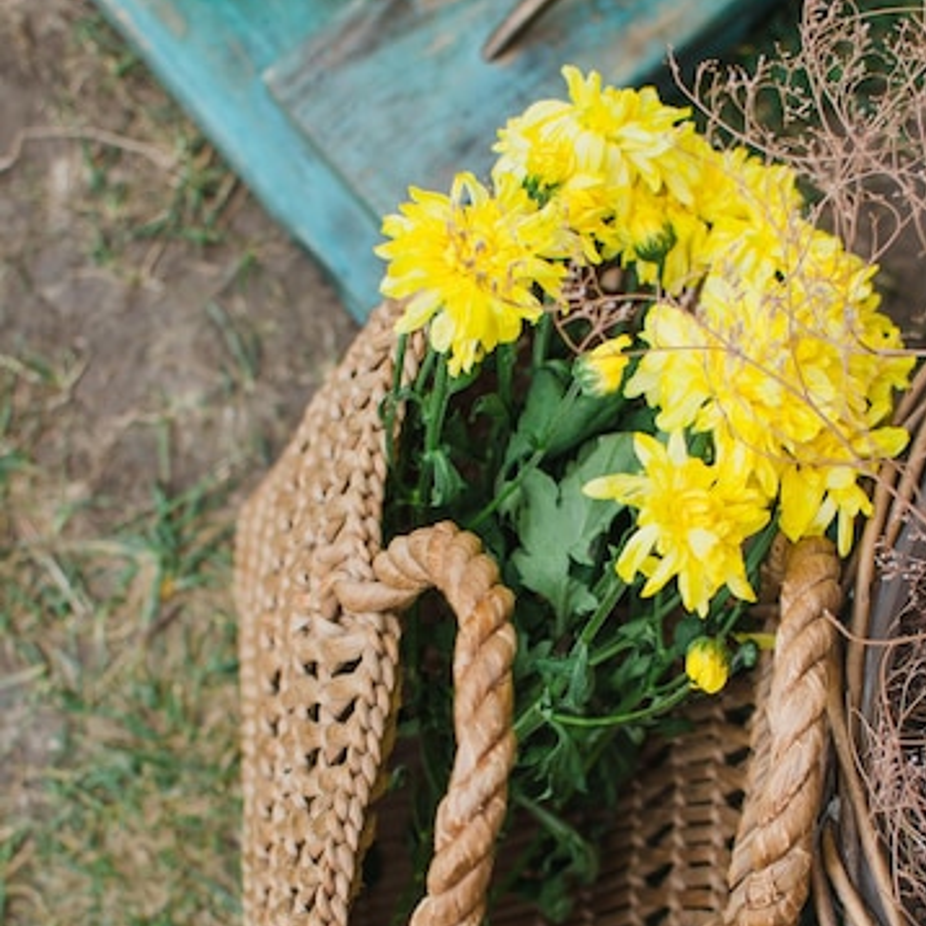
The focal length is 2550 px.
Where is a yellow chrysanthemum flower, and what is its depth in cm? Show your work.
Pixel: (472, 265)
Edges: (399, 322), (554, 210)
Apparent span = sqrt((554 - 399)^2 + (322 - 210)^2) = 191 px
Physical span ≈ 6.9 cm
Distance = focal length * physical span / apparent span = 2550 * 6.9 / 191 = 92.1 cm
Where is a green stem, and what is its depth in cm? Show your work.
Pixel: (632, 715)
Edges: (559, 725), (691, 691)
Apparent span = sqrt((691 - 559)^2 + (725 - 691)^2) = 136 px
Physical span ≈ 5.3 cm
Distance = focal length * physical span / apparent span = 2550 * 5.3 / 136 = 99.4 cm
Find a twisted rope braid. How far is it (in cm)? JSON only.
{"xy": [464, 787], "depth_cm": 93.8}
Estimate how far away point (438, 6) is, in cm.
120.9
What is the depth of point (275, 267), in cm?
131.3
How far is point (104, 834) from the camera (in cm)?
127.8
